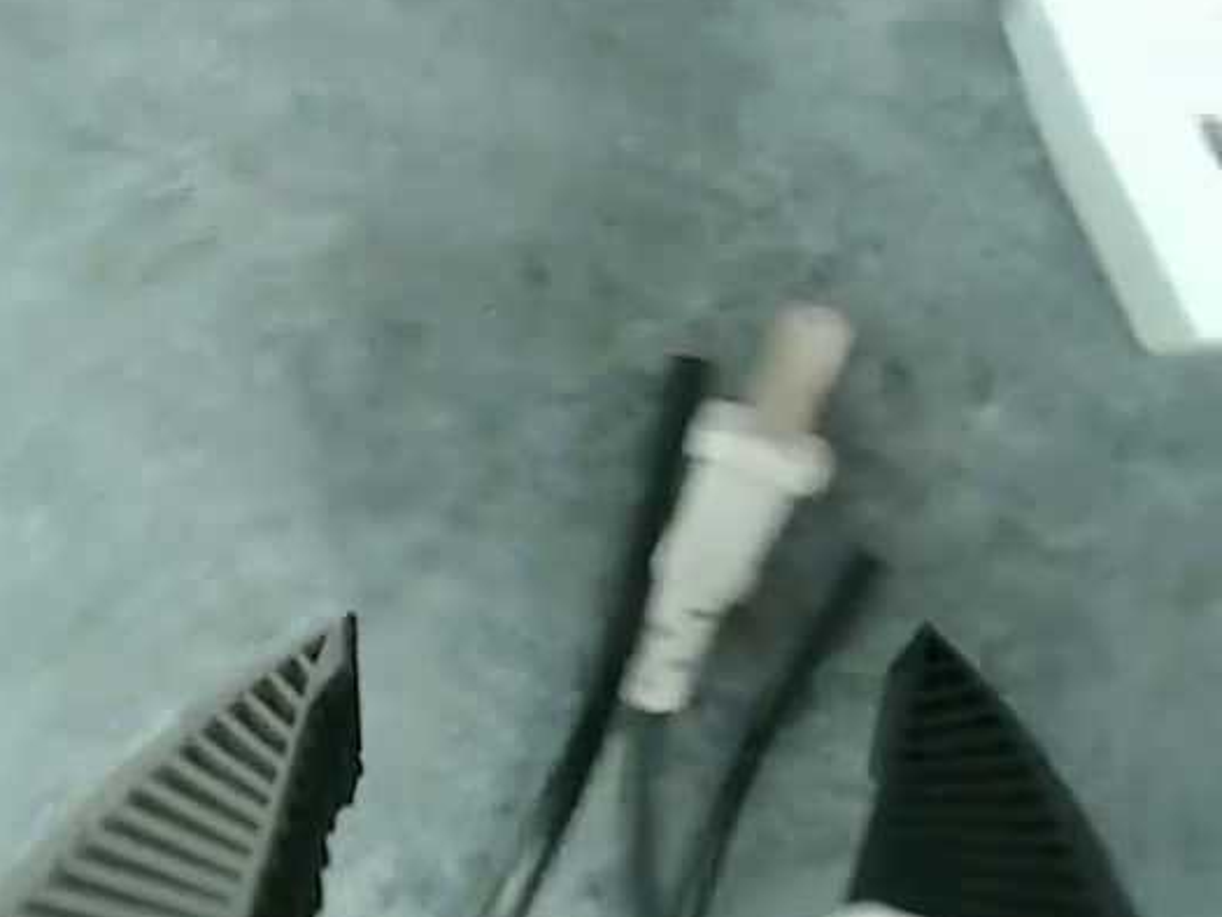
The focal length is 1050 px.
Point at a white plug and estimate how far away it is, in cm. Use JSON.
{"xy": [759, 457], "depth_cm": 12.2}
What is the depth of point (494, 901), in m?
0.151
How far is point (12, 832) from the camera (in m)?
0.176
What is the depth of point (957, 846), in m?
0.086
